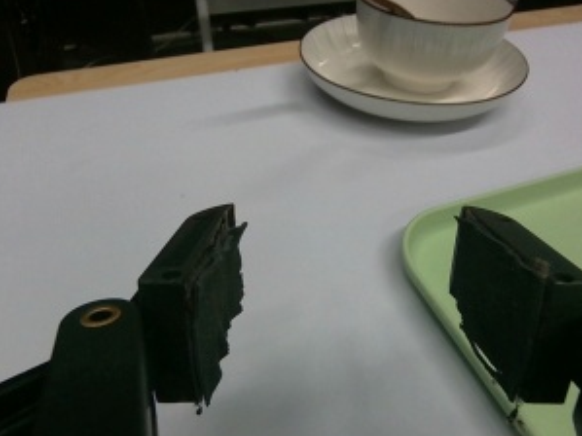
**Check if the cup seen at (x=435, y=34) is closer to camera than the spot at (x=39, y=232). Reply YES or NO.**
NO.

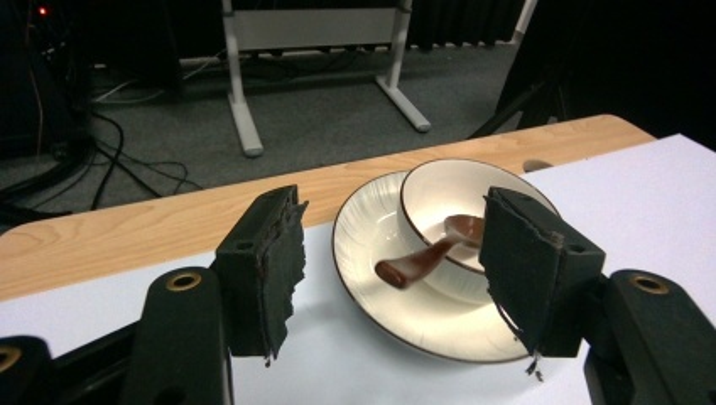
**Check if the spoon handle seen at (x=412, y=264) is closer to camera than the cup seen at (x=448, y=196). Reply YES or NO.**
YES.

